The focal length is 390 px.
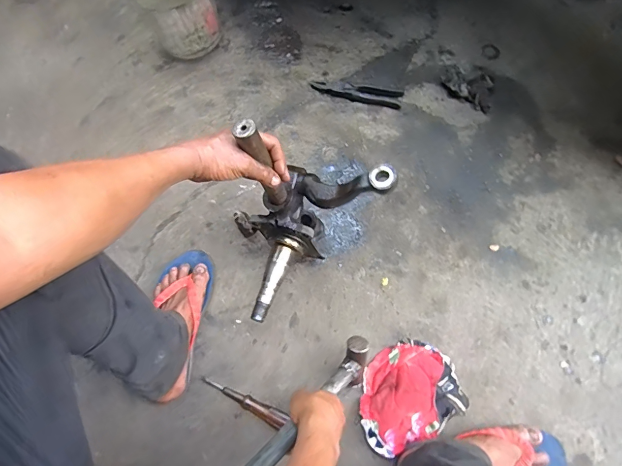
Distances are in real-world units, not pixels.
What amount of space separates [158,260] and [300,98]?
1.610ft

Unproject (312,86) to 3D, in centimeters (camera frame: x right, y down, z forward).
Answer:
(0.4, -35.3, 94.2)

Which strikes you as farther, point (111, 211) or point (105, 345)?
point (105, 345)

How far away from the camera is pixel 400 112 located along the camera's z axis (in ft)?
2.983

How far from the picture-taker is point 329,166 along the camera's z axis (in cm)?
86.9

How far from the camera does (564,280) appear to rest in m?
0.753

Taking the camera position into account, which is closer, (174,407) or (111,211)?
(111,211)

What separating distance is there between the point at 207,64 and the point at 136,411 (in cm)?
78.2

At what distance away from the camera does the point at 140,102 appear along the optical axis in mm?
923

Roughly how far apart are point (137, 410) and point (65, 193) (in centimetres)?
50.7

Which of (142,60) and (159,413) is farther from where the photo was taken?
(142,60)

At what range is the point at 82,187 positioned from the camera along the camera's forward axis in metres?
0.328

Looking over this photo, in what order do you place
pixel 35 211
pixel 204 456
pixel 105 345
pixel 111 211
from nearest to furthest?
pixel 35 211, pixel 111 211, pixel 105 345, pixel 204 456

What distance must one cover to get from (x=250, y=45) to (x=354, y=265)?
0.632 m

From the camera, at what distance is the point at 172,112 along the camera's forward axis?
3.004 ft

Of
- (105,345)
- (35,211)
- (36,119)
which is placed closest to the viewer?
(35,211)

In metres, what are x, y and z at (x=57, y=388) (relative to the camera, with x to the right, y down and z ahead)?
(-0.238, 0.145, 0.366)

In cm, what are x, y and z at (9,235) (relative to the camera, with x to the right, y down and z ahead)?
(-20.9, 0.2, 27.1)

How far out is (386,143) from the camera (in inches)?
34.70

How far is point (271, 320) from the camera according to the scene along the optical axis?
0.733 meters

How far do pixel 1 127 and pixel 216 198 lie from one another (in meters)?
0.525

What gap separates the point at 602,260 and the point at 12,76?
1.368 m

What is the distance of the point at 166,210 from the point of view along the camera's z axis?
82.0cm
